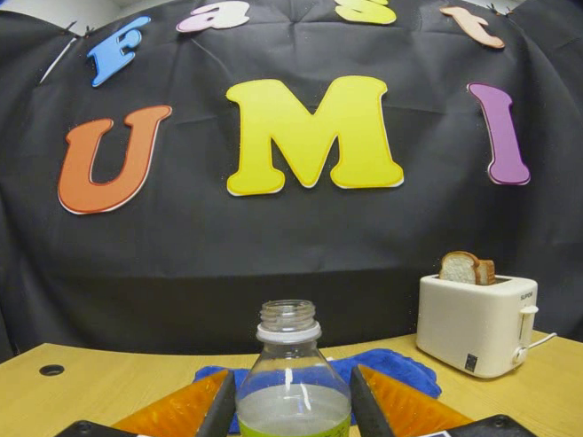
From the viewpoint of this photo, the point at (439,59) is 52.5 centimeters away.
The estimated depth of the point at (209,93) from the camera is 52.2 centimeters.
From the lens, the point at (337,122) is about 50.3 centimeters away.
